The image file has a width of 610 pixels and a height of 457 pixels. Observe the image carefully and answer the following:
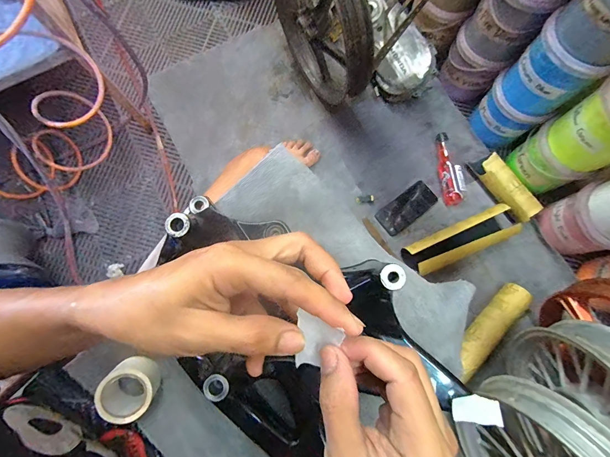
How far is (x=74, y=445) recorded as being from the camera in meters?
0.263

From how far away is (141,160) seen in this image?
3.079ft

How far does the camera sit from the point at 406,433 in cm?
16.8

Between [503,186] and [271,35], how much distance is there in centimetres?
79.1

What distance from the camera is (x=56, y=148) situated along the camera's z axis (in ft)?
3.013

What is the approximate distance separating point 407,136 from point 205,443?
0.858m

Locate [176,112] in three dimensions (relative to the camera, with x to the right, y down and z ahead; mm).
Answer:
(-373, -338, 959)

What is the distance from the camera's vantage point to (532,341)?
692 millimetres

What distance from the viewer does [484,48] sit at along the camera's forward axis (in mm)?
776

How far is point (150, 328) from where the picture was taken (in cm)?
17.8

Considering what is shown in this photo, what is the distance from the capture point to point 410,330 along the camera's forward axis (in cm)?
37.8

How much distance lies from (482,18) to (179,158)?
821 millimetres

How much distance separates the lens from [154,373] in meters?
0.382

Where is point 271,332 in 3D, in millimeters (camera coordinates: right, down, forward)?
(-18, 58, 183)

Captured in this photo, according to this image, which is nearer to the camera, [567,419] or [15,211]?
[567,419]

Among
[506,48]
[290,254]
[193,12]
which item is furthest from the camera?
[193,12]

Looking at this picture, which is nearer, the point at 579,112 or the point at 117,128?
the point at 579,112

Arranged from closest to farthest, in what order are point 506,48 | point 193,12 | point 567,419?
point 567,419 < point 506,48 < point 193,12

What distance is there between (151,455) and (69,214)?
2.528ft

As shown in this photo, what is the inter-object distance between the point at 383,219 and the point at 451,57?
0.466 m

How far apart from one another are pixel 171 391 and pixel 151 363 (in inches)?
1.62

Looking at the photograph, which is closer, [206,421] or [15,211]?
[206,421]

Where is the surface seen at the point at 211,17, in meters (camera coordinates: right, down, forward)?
(-0.286, -0.646, 1.009)
